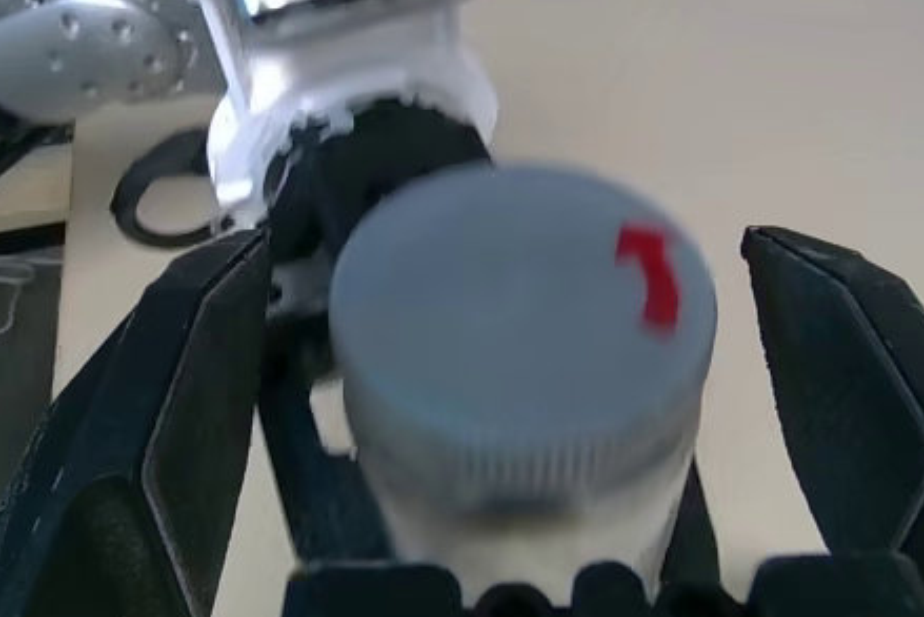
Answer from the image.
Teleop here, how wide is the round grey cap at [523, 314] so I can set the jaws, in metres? approx. 0.048 m
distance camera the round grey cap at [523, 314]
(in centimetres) approx. 10.6 cm
